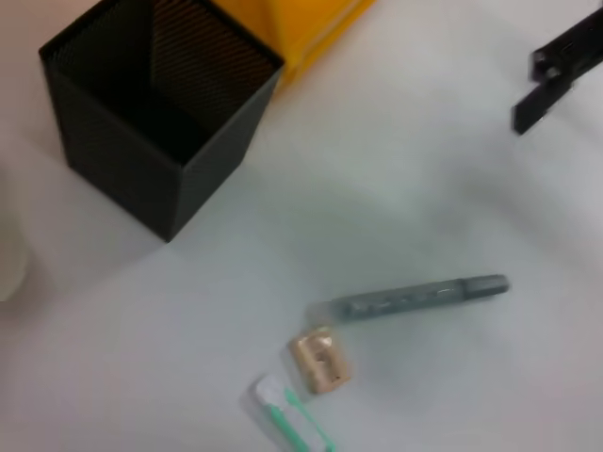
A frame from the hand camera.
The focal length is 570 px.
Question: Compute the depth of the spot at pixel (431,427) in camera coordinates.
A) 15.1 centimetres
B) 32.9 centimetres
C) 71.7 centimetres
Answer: B

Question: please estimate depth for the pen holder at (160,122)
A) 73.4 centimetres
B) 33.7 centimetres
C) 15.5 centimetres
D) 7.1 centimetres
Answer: B

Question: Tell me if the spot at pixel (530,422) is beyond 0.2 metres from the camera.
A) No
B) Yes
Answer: B

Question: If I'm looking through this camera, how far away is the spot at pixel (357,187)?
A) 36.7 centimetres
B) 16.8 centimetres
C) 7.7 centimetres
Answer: A

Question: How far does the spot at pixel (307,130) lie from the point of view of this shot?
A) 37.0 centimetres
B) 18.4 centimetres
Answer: A

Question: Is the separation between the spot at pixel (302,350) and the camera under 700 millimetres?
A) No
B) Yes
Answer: B

